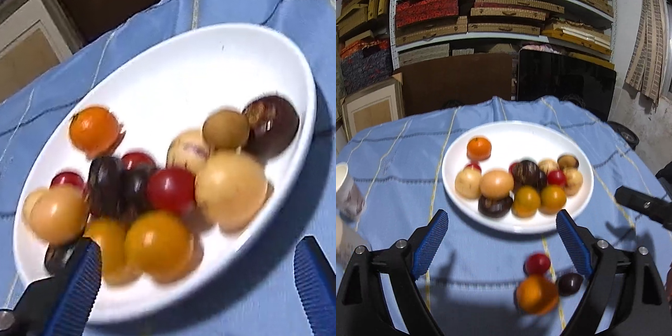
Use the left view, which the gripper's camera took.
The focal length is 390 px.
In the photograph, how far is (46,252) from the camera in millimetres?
267

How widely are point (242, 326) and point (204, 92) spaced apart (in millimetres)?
195

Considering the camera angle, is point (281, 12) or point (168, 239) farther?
point (281, 12)

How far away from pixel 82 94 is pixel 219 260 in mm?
360

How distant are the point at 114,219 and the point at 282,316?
11.1 centimetres

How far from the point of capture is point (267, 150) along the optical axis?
8.69 inches

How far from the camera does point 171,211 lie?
0.696 feet

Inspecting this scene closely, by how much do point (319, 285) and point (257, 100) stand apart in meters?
0.157

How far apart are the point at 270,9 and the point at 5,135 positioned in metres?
0.421

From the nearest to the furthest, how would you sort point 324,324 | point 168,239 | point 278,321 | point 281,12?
1. point 324,324
2. point 278,321
3. point 168,239
4. point 281,12

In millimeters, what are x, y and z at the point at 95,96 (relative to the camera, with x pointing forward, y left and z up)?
(372, 72, 68)

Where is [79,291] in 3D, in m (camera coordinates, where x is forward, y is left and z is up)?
(0.100, 0.024, -0.033)

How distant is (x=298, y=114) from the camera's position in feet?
0.722

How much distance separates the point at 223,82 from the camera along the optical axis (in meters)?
0.309

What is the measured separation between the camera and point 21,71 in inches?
53.87

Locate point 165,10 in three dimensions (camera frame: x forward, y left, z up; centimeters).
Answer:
(49.0, 0.6, 20.8)

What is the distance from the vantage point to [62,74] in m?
0.544

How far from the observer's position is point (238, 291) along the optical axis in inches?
7.97

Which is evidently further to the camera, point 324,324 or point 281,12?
point 281,12

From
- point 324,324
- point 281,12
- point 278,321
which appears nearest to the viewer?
point 324,324

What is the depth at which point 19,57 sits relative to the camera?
4.390 ft

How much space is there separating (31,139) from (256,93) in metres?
0.321

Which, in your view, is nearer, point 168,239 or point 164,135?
point 168,239
